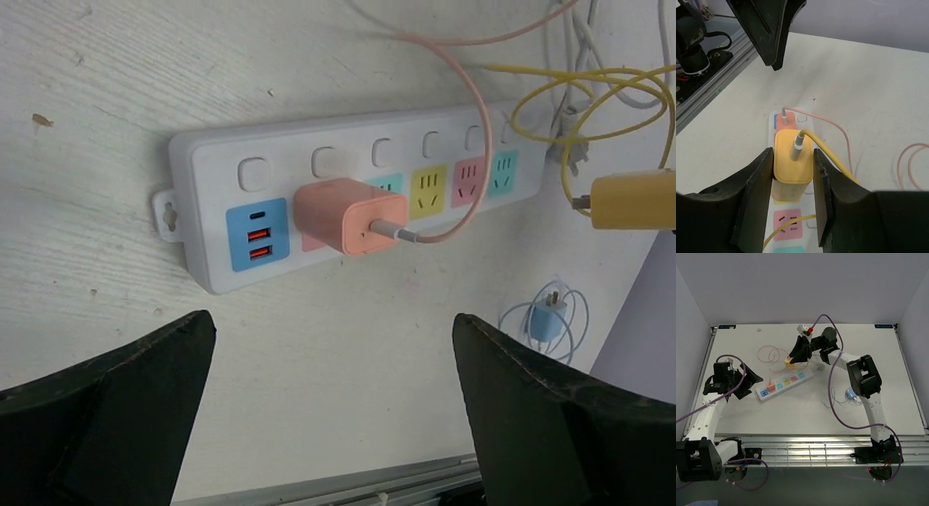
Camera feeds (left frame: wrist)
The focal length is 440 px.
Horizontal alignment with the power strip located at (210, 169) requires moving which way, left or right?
left
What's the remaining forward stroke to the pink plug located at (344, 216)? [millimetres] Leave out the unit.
67
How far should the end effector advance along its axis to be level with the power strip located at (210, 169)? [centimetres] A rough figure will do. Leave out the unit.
8
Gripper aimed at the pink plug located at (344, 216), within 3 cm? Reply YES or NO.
YES
